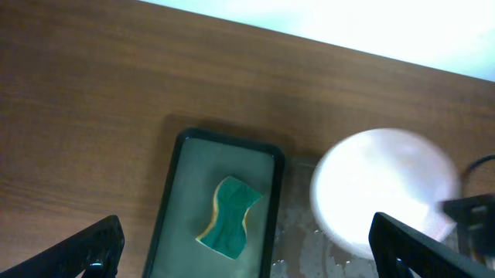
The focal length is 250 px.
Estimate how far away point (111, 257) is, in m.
0.088
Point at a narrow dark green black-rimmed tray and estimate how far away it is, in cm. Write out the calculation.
Position in the image: (213, 155)
Edges: (161, 200), (275, 225)
Size in the image = sqrt((275 - 161)^2 + (225 - 200)^2) = 117 px
True size ≈ 19.3 cm
Depth = focal length * true size / size in the image = 250 * 19.3 / 117 = 41.2 cm
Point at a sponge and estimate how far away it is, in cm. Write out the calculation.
Position in the image: (222, 238)
Edges: (216, 251), (244, 183)
Size in the image = sqrt((244 - 216)^2 + (251 - 183)^2) = 74 px
True size ≈ 11.3 cm
Depth = focal length * true size / size in the image = 250 * 11.3 / 74 = 38.2 cm
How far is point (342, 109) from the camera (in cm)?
53.9
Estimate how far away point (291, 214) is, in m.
0.453
